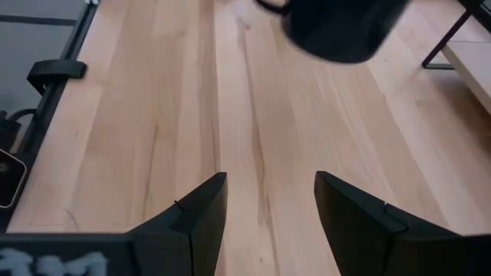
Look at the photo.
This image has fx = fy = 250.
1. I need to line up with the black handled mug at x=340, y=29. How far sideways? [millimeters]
It comes to 56 millimeters to the right.
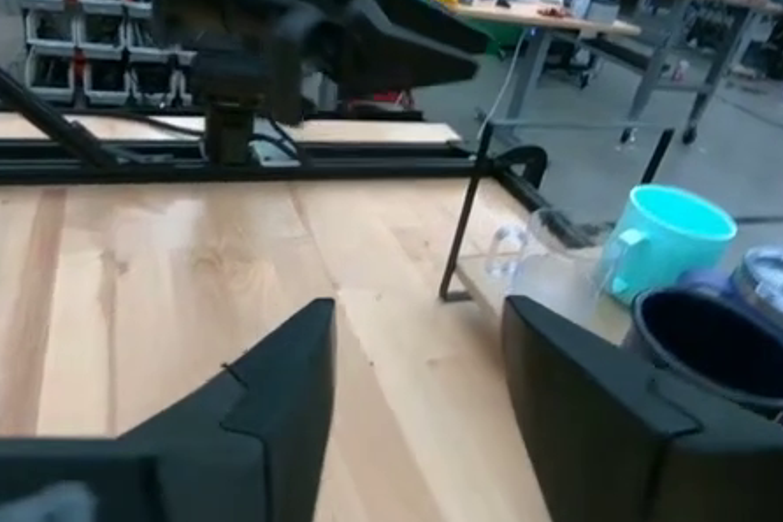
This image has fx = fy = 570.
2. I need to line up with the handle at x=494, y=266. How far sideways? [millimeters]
It comes to 109 millimeters to the right.
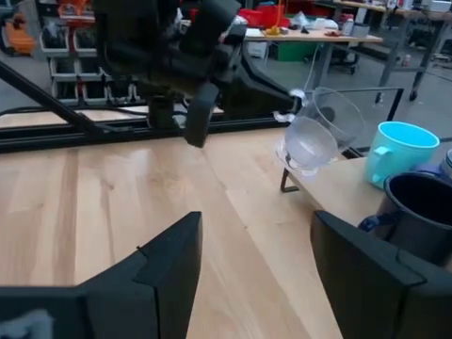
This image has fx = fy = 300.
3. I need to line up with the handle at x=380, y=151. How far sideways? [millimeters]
It comes to 210 millimeters to the right.
